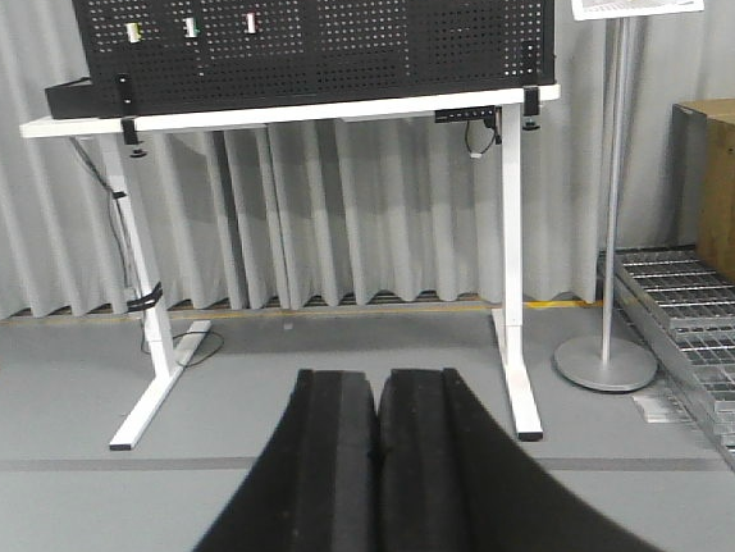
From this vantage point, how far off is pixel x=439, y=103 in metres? 1.32m
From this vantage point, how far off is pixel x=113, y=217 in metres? 2.27m
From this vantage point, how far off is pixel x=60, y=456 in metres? 1.68m
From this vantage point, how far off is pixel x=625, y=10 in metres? 1.40m
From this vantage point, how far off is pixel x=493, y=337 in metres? 2.06m
